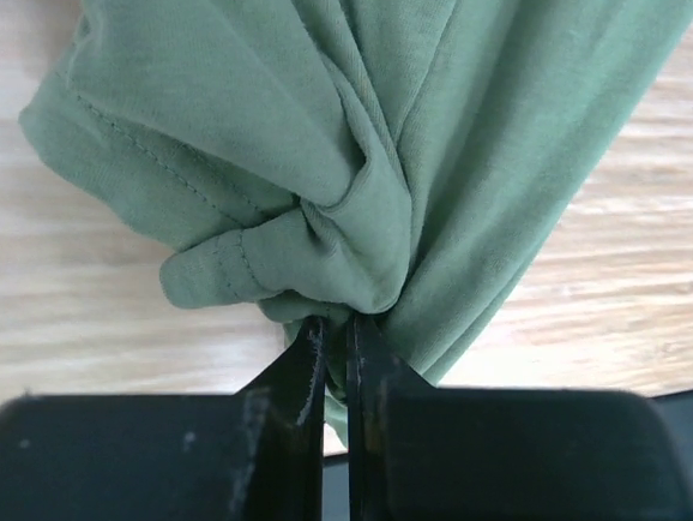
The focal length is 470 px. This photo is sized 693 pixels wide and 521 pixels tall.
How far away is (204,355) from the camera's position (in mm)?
149

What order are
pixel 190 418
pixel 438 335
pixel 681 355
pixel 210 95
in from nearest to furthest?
pixel 190 418
pixel 210 95
pixel 438 335
pixel 681 355

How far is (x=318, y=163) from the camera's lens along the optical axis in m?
0.11

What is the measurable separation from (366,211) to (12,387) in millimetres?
114

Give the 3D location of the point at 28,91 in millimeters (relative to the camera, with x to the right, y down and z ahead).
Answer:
(-71, -38, 105)

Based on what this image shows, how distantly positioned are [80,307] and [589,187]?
0.543ft

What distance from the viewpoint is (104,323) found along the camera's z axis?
0.14 m

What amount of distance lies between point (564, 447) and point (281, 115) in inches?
3.63

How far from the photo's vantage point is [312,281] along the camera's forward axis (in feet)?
0.39

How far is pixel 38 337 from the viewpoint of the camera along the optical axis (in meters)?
0.13

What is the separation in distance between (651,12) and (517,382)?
0.14 meters

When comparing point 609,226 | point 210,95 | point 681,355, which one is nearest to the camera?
point 210,95

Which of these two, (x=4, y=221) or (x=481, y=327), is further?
(x=481, y=327)

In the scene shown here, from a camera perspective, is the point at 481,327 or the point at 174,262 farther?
the point at 481,327

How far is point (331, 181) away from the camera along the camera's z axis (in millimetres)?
113

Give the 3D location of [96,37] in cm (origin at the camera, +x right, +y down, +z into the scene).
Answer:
(-5.0, -4.4, 9.3)

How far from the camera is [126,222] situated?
0.12 meters

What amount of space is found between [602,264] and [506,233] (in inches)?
2.49

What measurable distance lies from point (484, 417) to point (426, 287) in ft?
0.36

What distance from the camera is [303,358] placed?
10.4 cm

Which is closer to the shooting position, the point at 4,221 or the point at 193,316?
the point at 4,221

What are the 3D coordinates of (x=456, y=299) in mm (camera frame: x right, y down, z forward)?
(34, 12, 146)

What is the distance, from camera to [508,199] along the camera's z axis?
0.14 meters
